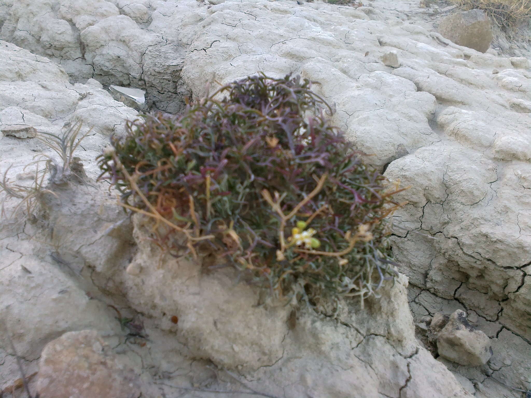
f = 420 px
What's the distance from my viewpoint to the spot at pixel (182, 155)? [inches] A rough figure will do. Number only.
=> 11
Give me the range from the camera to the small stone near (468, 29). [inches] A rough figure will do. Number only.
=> 29
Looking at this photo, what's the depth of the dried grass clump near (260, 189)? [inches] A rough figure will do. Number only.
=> 11
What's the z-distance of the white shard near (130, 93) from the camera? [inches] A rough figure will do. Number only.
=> 24
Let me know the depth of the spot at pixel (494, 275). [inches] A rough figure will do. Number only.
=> 16
